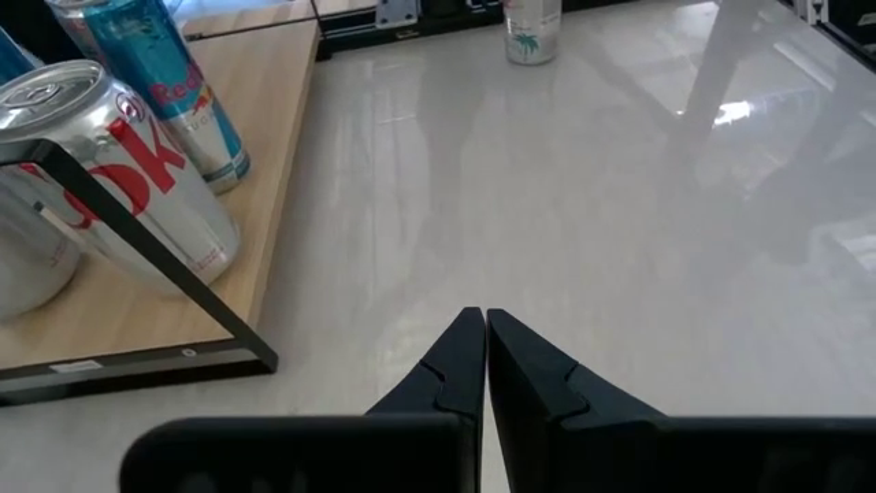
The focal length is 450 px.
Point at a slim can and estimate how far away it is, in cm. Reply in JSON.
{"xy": [537, 32], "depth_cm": 43.1}
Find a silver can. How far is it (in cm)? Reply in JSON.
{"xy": [37, 252], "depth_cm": 26.4}
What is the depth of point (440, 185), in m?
0.370
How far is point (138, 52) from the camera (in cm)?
24.6
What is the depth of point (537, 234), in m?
0.327
